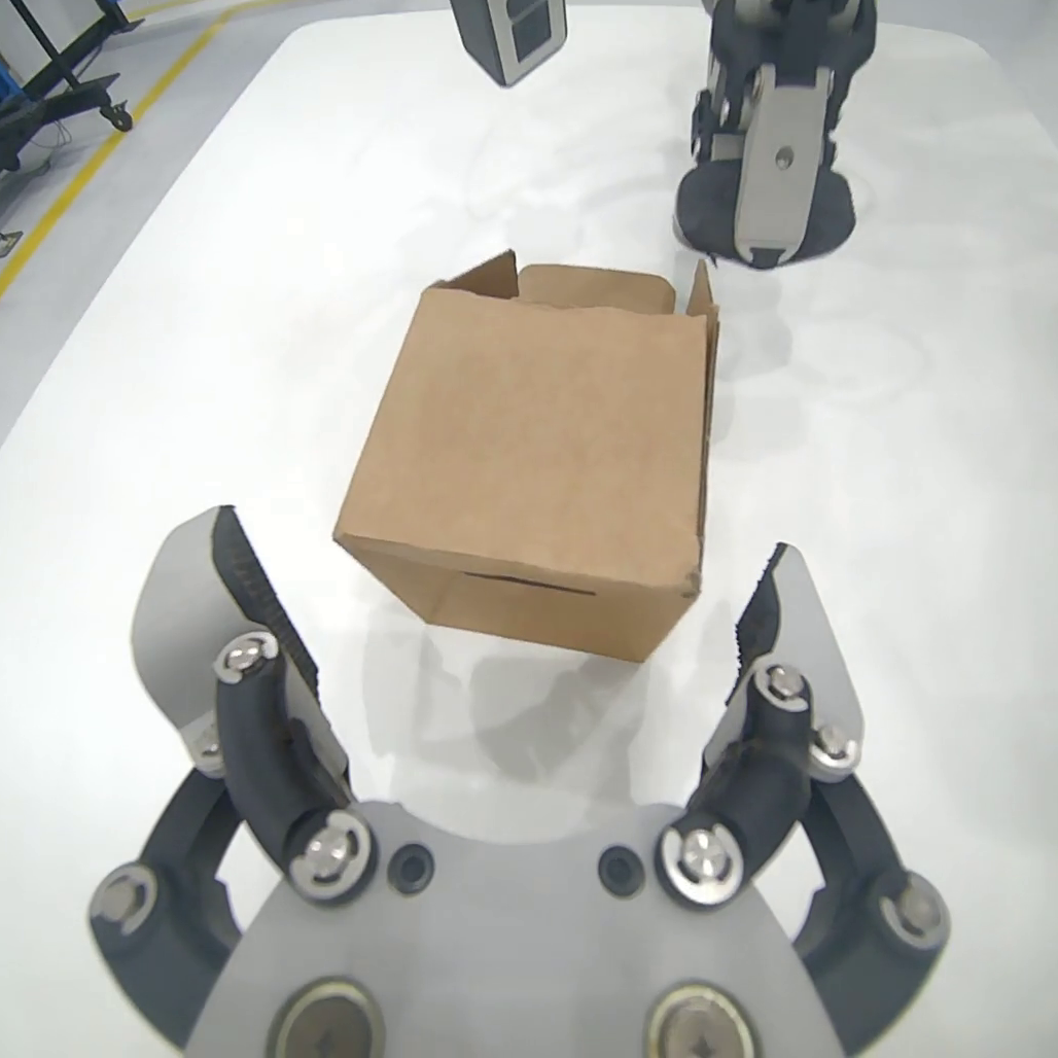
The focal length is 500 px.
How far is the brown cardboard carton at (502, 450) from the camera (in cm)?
11.8
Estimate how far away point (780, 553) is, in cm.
11.2
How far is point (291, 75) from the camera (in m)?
0.376
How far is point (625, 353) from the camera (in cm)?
12.5
